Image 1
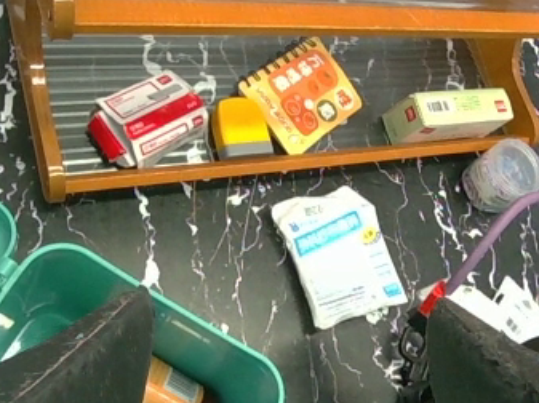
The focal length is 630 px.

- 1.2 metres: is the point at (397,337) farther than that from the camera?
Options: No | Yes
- No
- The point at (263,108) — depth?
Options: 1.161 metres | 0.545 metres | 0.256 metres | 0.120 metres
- 0.545 metres
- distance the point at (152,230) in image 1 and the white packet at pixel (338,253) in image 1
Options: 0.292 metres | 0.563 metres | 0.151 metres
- 0.151 metres
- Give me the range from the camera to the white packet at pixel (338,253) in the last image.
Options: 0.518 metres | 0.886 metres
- 0.518 metres
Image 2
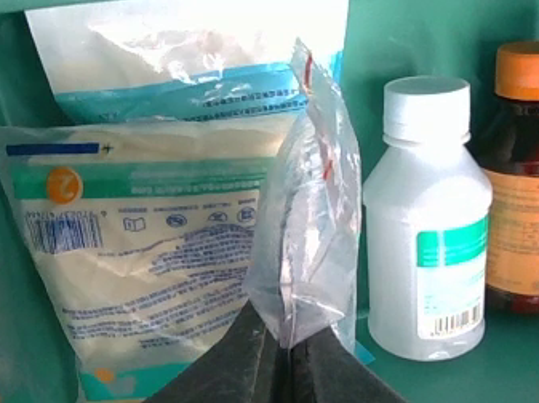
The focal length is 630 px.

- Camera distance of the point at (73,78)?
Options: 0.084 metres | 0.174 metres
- 0.174 metres
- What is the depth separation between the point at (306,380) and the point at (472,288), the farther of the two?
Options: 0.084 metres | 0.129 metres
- 0.129 metres
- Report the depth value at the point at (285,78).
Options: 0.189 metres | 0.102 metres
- 0.189 metres
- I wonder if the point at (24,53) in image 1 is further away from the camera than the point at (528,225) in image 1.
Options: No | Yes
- No
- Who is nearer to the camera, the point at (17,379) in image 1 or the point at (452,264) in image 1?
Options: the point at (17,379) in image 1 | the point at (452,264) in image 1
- the point at (17,379) in image 1
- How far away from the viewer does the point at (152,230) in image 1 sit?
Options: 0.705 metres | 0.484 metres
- 0.484 metres
